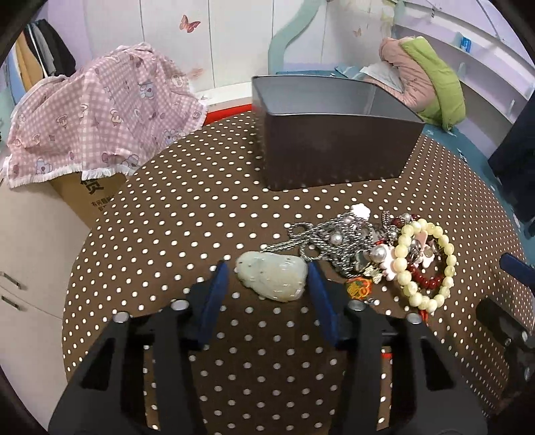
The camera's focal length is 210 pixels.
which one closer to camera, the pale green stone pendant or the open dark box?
the pale green stone pendant
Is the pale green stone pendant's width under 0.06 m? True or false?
true
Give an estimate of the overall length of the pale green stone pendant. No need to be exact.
approximately 0.04 m
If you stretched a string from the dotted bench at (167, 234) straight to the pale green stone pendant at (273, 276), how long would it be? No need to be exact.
approximately 0.09 m
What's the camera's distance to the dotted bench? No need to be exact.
approximately 0.14 m
